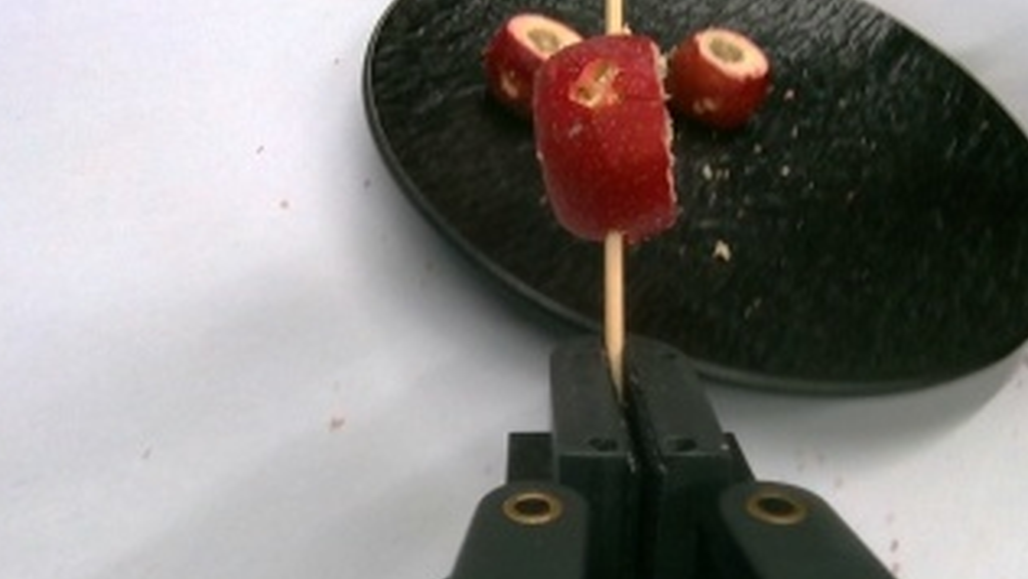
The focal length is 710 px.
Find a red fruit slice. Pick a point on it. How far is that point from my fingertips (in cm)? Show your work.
Where the fingertips would meet: at (600, 401), depth ≈ 11.4 cm
Red fruit slice: at (603, 134), depth ≈ 8.3 cm
Ahead = object depth - fingertip depth = 8.3 - 11.4 = -3.1 cm
Right of the fingertips ≈ -0.2 cm
Down from the fingertips ≈ -3.3 cm
Total distance = √(ahead² + right² + down²) = √((-3.1)² + (-0.2)² + (-3.3)²) = 4.5 cm
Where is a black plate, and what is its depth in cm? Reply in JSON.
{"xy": [876, 206], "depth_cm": 21.3}
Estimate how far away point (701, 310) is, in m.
0.169
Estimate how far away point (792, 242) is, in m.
0.197
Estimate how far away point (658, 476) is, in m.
0.073
